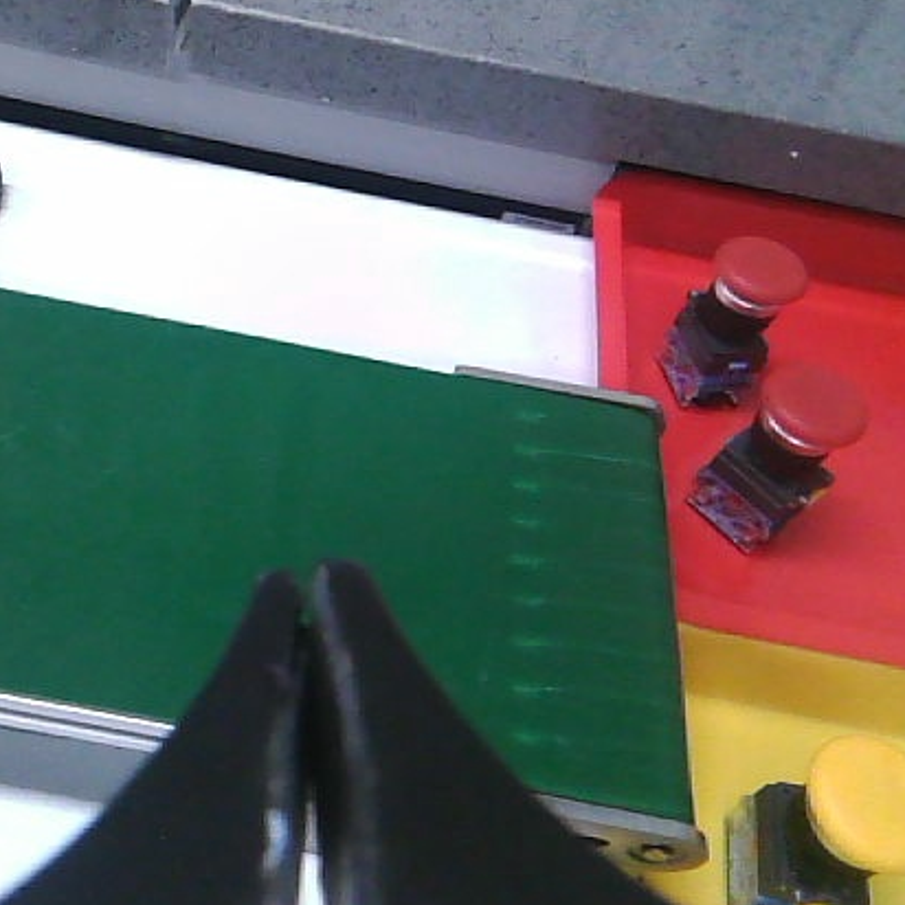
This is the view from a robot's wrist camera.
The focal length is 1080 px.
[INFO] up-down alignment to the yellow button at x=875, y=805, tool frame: 149mm down
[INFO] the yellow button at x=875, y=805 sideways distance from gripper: 152mm to the right
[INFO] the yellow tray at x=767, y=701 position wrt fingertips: 161mm to the right; 182mm down; 227mm forward
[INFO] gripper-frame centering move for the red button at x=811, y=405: 177mm to the right; 83mm down
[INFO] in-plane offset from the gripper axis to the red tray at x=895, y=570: 232mm to the right; 163mm down
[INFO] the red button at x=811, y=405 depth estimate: 392mm
